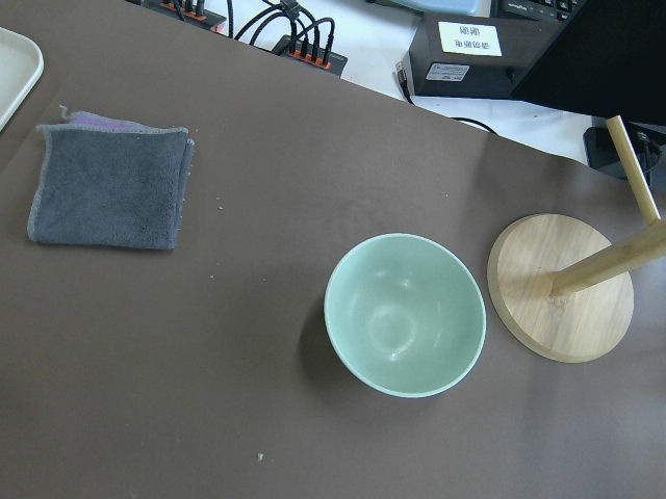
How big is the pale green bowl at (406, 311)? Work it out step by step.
Real span ≈ 13.2 cm
Edge pixels: (404, 234), (404, 396)
Apparent span = 396 - 234 = 162 px
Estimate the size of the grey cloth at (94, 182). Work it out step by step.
Real span ≈ 12.6 cm
Edge pixels: (39, 176), (183, 192)
Apparent span = √((183 - 39)² + (192 - 176)²) = 145 px
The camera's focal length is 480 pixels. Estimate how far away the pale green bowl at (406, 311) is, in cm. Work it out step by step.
Distance = focal length × real span / apparent span = 480 × 13.2 / 162 = 39.1 cm
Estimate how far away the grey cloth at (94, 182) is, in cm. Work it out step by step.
Distance = focal length × real span / apparent span = 480 × 12.6 / 145 = 41.7 cm
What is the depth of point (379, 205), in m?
0.481
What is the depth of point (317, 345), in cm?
42.4
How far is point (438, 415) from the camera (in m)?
0.419
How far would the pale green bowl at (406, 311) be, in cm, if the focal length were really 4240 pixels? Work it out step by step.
Distance = focal length × real span / apparent span = 4240 × 13.2 / 162 = 345.5 cm
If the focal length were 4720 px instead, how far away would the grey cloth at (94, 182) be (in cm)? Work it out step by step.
Distance = focal length × real span / apparent span = 4720 × 12.6 / 145 = 410.2 cm
